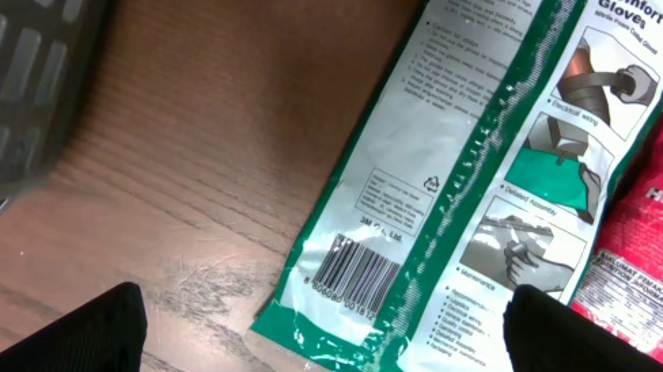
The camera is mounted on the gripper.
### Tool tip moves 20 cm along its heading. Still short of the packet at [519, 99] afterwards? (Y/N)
N.

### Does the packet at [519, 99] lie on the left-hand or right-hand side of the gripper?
right

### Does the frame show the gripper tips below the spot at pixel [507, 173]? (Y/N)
Y.

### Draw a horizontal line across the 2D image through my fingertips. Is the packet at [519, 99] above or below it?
Above.

